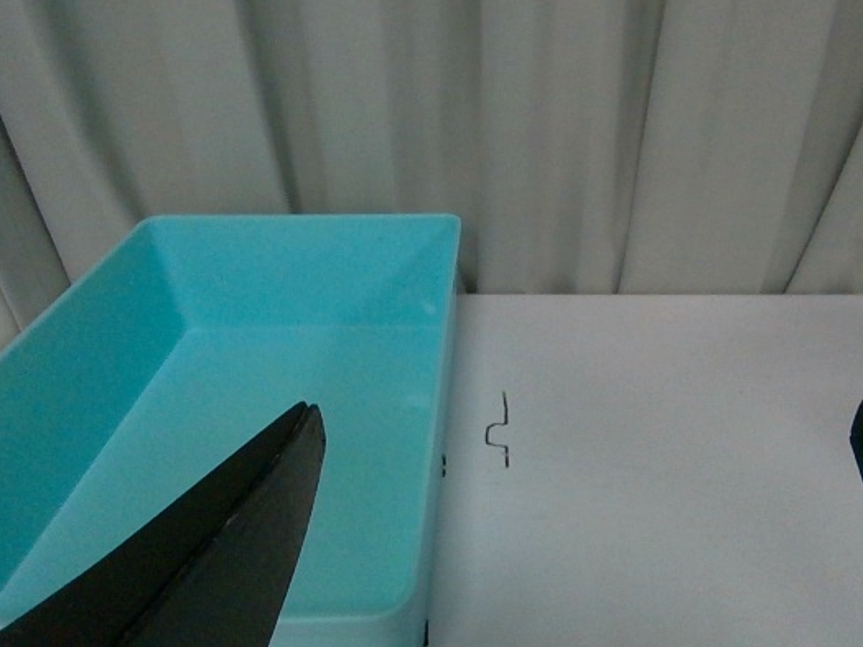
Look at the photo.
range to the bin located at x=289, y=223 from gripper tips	17.5 in
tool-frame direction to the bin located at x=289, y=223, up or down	down
